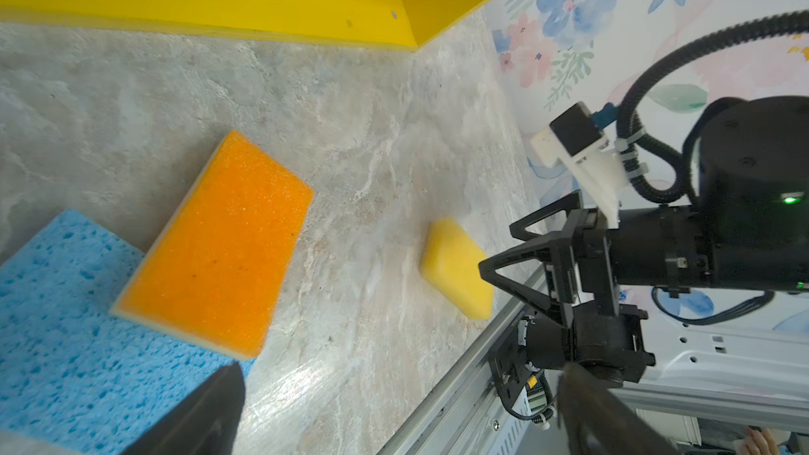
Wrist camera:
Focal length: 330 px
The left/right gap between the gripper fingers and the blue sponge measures 150 millimetres to the left.
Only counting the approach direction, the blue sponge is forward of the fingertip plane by 35 millimetres.
